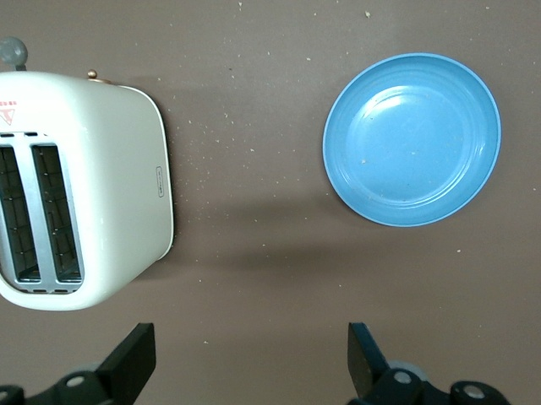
what is the distance from camera to the blue plate at x=412, y=139 minus the distance to the toaster at x=102, y=186
Approximately 10 cm.

Depth to pixel x=469, y=218, please.
I'd estimate 41 cm.

How much further from the camera does pixel x=210, y=391 appear to be than pixel x=453, y=294?
Estimated 7 cm.

Quick one: depth of pixel x=298, y=391?
That's 49 cm.

i need the depth for pixel x=19, y=313
51 cm.

Pixel x=390, y=96 is how far from the camera?
Roughly 38 cm from the viewpoint.

Give me the direct distance from the blue plate at x=412, y=139 to the toaster at x=102, y=186.
approx 34 cm

Is pixel x=450, y=78 in excess of 90 cm from the lens? (Y/N)
N

